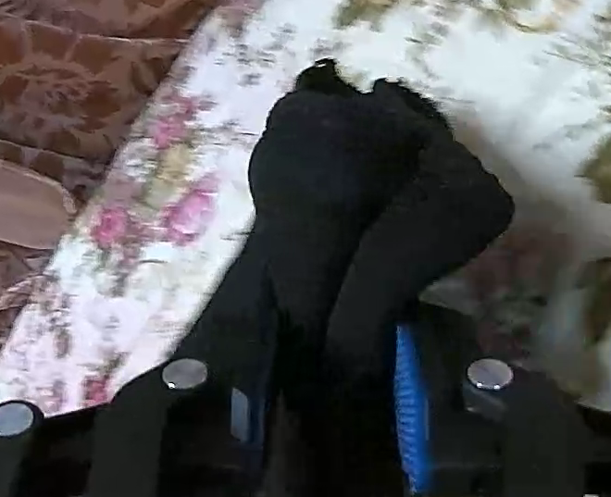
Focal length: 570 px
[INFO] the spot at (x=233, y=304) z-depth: 10.7 centimeters
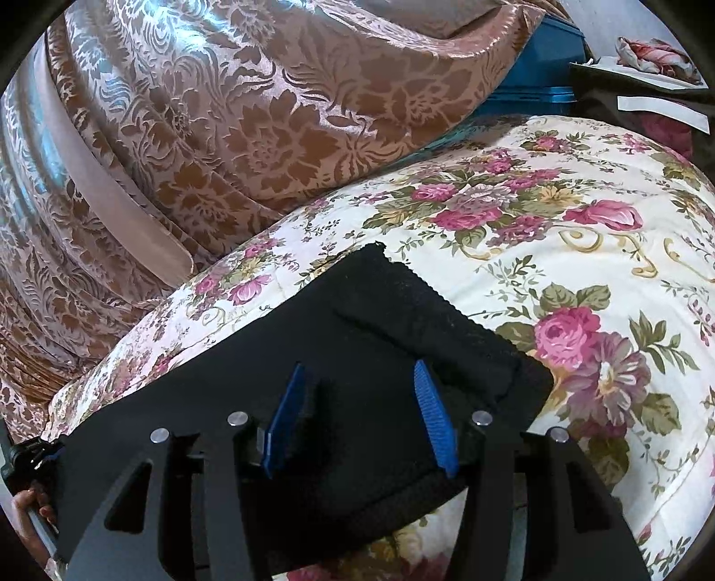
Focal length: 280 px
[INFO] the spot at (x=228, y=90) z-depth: 29.4 centimeters
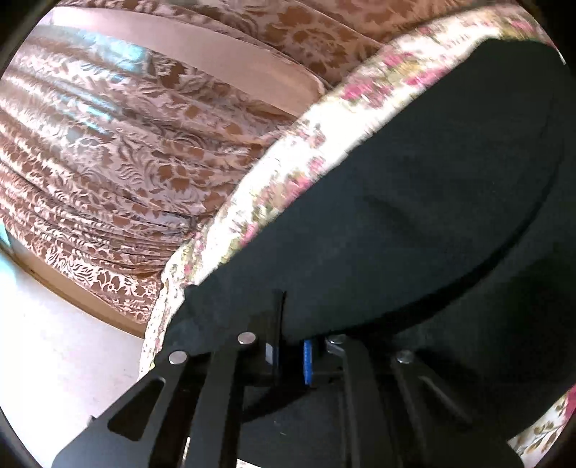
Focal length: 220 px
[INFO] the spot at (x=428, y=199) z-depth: 10.7 centimeters
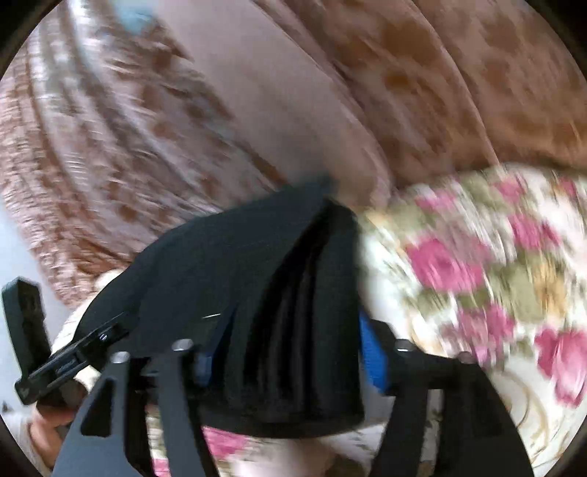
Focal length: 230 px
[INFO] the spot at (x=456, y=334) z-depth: 10.0 centimeters
